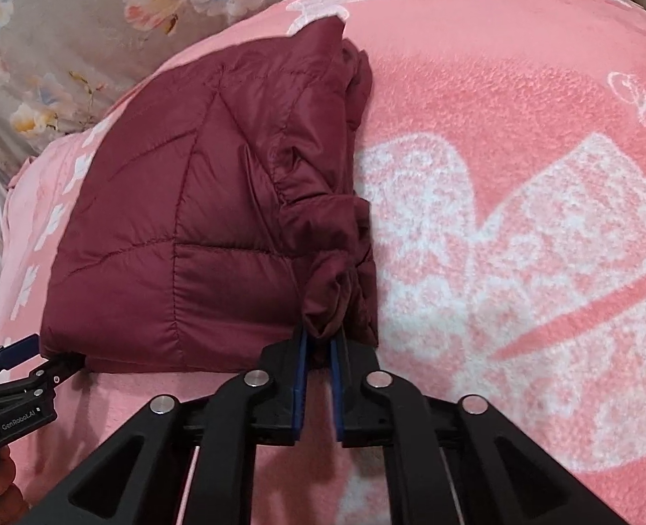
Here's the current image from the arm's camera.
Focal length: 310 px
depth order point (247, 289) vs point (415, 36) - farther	point (415, 36)
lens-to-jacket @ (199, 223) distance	12.4 centimetres
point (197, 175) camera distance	13.0 centimetres
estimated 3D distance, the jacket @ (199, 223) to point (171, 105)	11.0 centimetres
